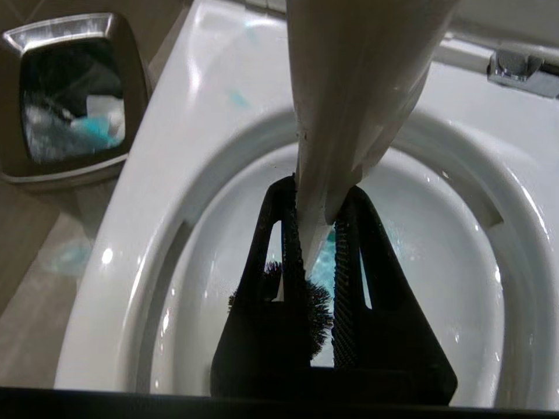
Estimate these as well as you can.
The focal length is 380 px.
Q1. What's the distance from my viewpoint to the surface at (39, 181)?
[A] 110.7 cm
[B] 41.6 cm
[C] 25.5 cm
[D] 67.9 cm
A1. B

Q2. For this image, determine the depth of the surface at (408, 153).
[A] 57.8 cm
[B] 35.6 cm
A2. B

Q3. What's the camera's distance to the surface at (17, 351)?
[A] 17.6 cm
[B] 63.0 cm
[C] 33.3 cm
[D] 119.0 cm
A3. B

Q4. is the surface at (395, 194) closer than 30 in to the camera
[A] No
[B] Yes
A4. B

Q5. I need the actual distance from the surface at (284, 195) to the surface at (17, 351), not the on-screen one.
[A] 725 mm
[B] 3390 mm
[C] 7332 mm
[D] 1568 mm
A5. A

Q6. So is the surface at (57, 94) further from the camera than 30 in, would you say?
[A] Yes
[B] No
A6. B

